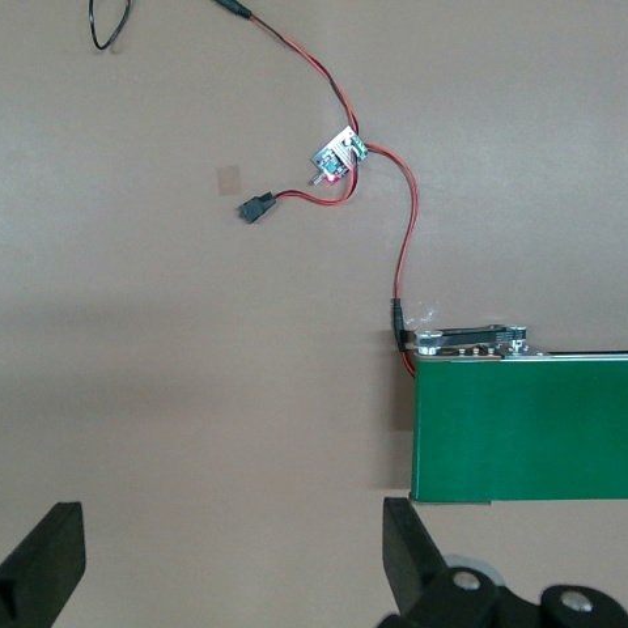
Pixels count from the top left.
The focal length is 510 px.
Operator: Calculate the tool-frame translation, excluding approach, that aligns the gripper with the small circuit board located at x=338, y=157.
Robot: Right 0.082 m, up 0.197 m
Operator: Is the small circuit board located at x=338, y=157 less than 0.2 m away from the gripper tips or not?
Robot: No
